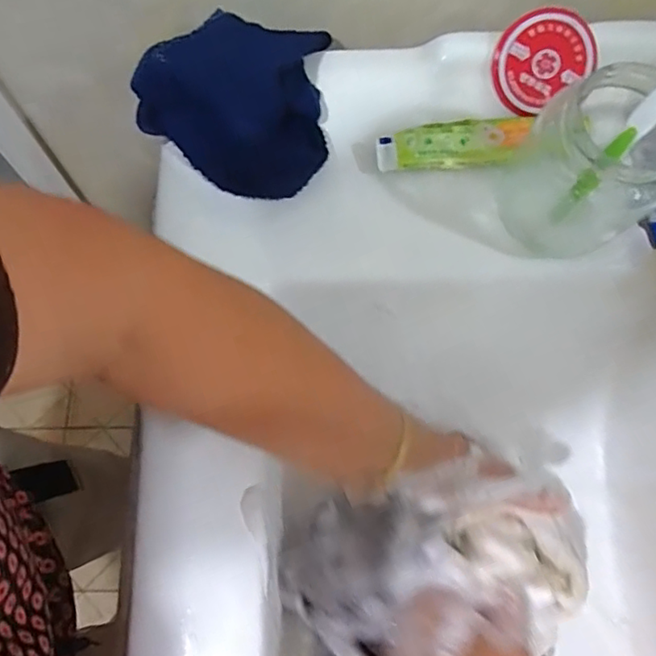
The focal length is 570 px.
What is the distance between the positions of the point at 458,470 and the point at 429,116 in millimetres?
243

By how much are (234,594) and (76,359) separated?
0.529ft

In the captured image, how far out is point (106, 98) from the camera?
481 millimetres

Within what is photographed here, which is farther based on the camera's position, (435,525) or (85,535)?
(85,535)

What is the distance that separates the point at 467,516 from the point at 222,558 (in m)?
0.15

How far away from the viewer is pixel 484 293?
1.285ft

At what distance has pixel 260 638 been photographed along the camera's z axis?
1.001 feet

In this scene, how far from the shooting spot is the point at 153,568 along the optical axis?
30.1 centimetres

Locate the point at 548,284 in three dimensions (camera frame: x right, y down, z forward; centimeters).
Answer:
(15.0, -3.1, 38.5)

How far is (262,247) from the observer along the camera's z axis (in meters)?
0.38

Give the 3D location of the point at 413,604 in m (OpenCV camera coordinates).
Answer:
(0.046, 0.148, 0.314)

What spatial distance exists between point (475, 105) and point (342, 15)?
0.12m

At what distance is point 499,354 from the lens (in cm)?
43.1

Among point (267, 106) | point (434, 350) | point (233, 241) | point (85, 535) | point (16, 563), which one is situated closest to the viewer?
point (16, 563)

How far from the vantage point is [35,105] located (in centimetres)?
49.9

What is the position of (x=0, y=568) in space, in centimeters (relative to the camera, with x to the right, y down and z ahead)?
(-15.5, 11.3, 27.7)

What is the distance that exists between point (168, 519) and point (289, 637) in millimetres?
156

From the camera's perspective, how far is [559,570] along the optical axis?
37.8 cm

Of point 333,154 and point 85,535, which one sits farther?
point 85,535

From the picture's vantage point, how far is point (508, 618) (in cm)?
32.1

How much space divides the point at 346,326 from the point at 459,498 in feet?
0.44

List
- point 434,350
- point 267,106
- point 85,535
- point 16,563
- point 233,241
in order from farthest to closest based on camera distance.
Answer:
point 85,535, point 434,350, point 233,241, point 267,106, point 16,563

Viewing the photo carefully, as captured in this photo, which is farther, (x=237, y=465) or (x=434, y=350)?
(x=434, y=350)
